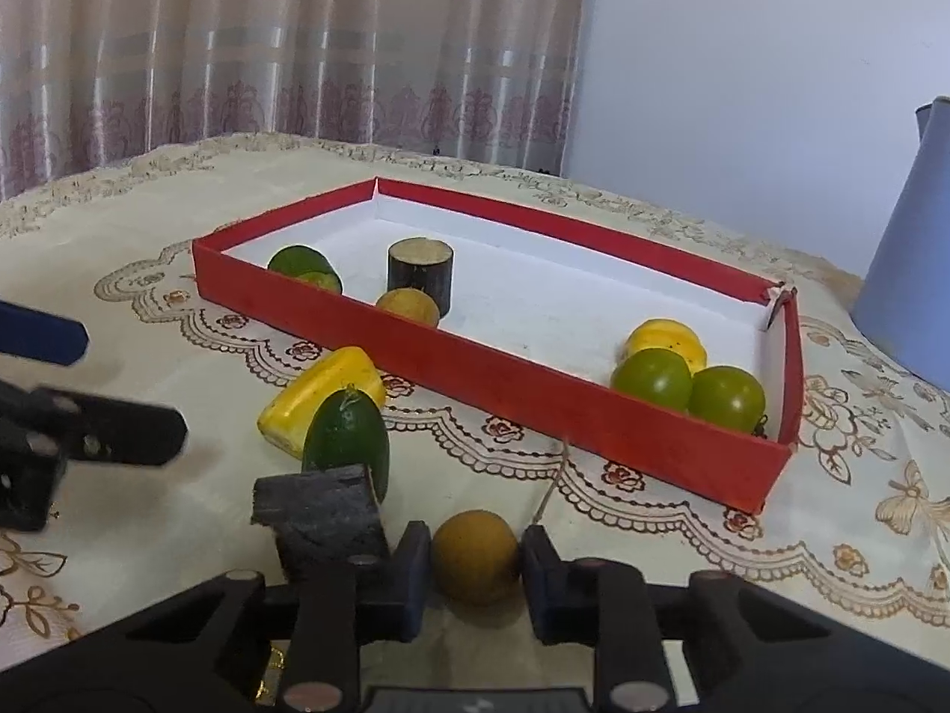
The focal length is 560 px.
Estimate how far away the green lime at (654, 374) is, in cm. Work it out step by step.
Real span ≈ 3.1 cm
Endpoints: (621, 364), (691, 386)
Apparent span = √((691 - 621)² + (386 - 364)²) = 73 px
Distance = focal length · real span / apparent span = 560 · 3.1 / 73 = 23.8 cm
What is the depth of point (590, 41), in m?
1.138
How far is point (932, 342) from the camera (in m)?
0.332
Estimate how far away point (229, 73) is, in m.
0.825
